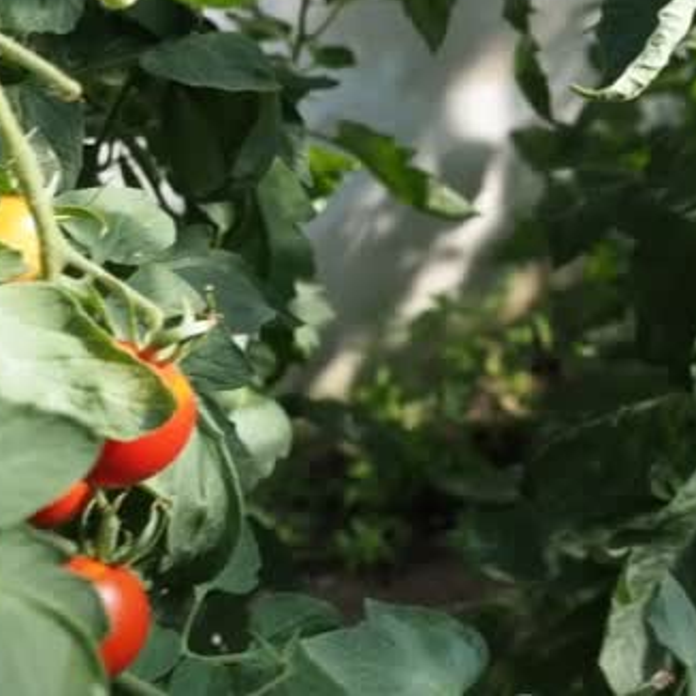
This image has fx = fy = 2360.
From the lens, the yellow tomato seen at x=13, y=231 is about 682 millimeters away.
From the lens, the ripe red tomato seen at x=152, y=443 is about 648 millimeters away.
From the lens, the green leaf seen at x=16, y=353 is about 632 millimeters away.
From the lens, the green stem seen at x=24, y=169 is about 640 millimeters away.
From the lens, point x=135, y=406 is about 631 millimeters away.
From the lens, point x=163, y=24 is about 907 millimeters away.
